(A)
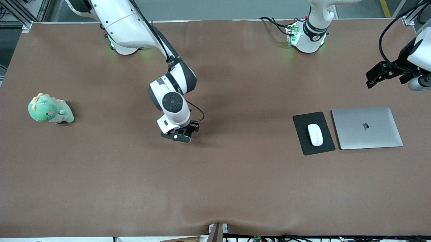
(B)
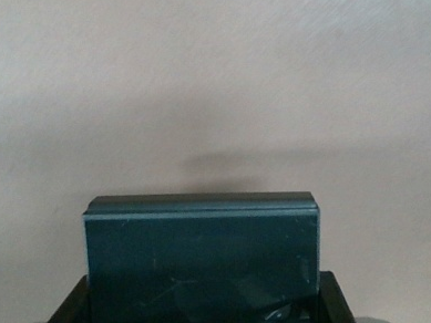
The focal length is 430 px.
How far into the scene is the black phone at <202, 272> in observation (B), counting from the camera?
About 5.0 inches
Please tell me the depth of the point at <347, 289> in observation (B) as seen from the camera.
About 8.1 inches
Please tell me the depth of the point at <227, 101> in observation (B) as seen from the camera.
About 7.2 inches
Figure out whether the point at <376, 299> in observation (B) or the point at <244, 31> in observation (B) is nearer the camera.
The point at <244, 31> in observation (B)
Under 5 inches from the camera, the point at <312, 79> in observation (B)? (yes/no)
No
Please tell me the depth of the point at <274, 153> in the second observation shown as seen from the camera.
About 7.5 inches
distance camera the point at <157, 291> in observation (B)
About 5.1 inches
